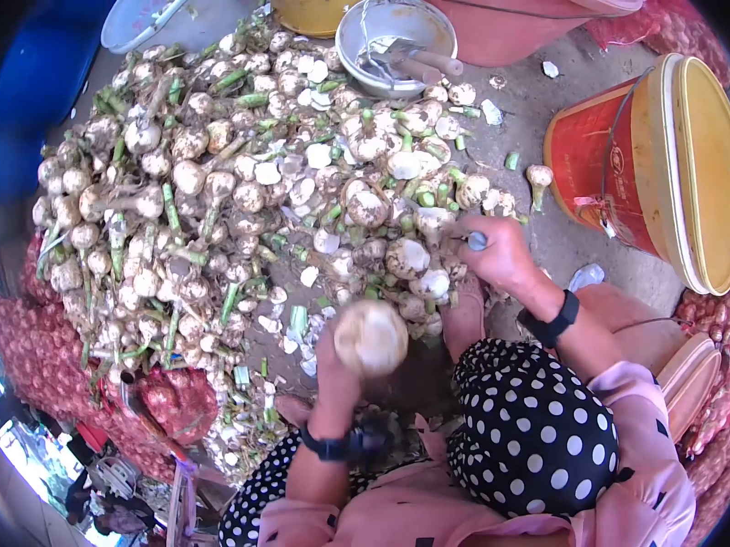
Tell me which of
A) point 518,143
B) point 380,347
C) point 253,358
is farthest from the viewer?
point 253,358

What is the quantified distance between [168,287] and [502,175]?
0.626 m

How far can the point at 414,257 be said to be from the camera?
1.269 ft

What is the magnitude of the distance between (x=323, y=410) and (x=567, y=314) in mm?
294

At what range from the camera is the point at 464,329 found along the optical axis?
0.494m

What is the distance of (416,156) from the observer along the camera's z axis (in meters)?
0.377

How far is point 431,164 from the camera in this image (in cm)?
40.8

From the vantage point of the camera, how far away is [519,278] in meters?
0.277

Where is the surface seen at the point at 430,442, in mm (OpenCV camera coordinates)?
(101, 260, 368)

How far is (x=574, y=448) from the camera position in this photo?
130mm

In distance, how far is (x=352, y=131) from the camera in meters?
0.386

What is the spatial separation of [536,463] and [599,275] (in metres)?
0.514

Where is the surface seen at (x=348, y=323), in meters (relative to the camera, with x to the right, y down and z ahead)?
(-0.013, 0.040, 0.227)

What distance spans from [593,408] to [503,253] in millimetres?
183

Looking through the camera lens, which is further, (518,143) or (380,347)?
(518,143)

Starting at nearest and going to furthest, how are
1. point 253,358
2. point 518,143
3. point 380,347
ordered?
point 380,347 → point 518,143 → point 253,358

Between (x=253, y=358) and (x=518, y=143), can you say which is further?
(x=253, y=358)

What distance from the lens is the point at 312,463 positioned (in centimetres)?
27.6

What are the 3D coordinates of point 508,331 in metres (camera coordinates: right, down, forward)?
(0.320, 0.127, 0.559)

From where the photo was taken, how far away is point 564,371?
0.697 ft

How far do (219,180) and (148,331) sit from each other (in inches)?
12.41

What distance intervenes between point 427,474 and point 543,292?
0.293 m
